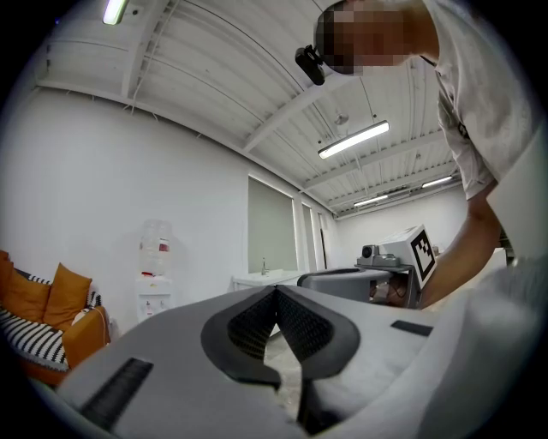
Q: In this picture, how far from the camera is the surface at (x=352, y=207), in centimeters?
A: The depth is 491.4 cm.
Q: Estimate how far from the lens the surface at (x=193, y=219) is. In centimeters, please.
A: About 137.9 cm.
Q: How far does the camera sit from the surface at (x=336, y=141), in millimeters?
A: 1757 mm or so.
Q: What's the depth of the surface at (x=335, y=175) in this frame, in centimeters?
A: I'd say 287.1 cm.
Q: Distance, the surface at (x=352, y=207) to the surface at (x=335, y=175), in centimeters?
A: Around 276.5 cm, point to point.
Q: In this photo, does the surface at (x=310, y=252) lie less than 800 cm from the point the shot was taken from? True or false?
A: True
